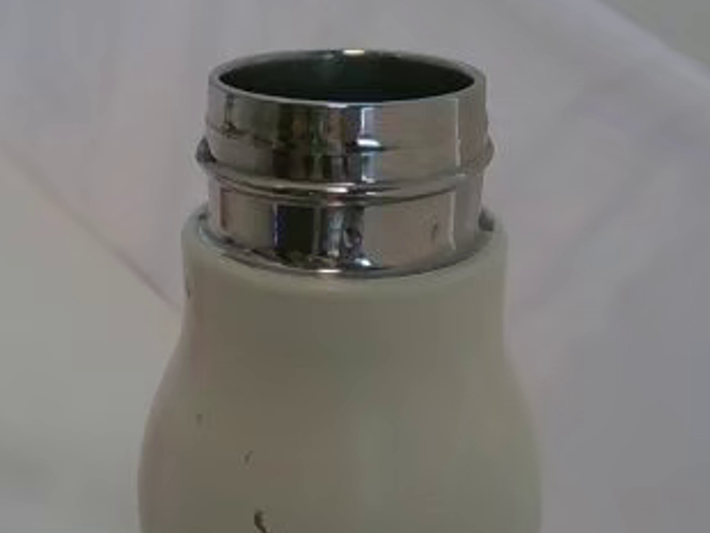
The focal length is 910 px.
> So how far away from us is the spot at (166,227) in this picture?
Approximately 0.602 m
> The bottle at (337,513) is less than 0.2 m from camera, true?
Yes
> Distance of the spot at (324,255) from the lens?
Approximately 0.114 m
> Which sits in front relative to the camera, the spot at (101,101) or the spot at (706,92)?
The spot at (706,92)
> How far back from the lens is the spot at (209,328)?
Approximately 0.121 m
